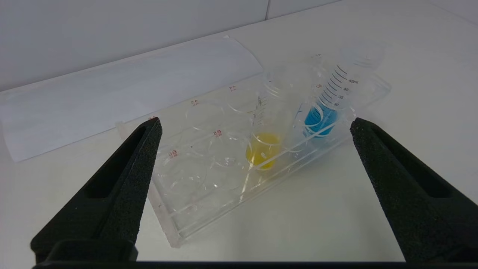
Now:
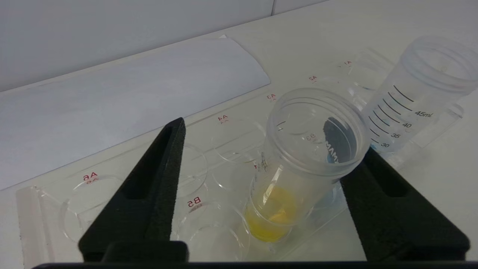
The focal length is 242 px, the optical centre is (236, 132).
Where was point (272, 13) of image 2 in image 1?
[266, 18]
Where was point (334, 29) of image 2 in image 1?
[316, 32]
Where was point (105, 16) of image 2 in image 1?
[137, 19]
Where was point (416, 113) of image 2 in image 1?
[349, 80]
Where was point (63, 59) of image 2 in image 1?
[103, 52]
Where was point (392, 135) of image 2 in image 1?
[339, 97]
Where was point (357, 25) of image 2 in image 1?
[336, 28]
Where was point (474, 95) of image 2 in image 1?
[421, 84]
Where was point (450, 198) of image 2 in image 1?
hidden
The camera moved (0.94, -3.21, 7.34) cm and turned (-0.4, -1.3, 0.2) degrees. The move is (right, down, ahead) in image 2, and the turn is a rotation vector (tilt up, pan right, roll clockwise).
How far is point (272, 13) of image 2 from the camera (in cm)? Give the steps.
Same point in image 1: (266, 18)
Lens distortion: small
Corrected for the turn = (266, 18) rotated by (0.4, 1.3, -0.2) degrees = (271, 15)
Shift in y = 15 − 13 = 2 px, too small to triangulate
Estimated depth ≈ 35.6 cm
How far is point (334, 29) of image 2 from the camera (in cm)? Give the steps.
Same point in image 1: (316, 32)
Lens distortion: small
Corrected for the turn = (316, 32) rotated by (0.4, 1.3, -0.2) degrees = (322, 29)
Shift in x = 322 − 334 = -12 px
Pixels from centre = 322 − 236 = 86 px
Depth = (focal length × move right − pixels from centre × move ahead) / shift = (242 × 0.94 − 86 × 7.34) / (-12) = (227.48 − 631.24) / (-12) = -403.76 / (-12) = 33.6 cm
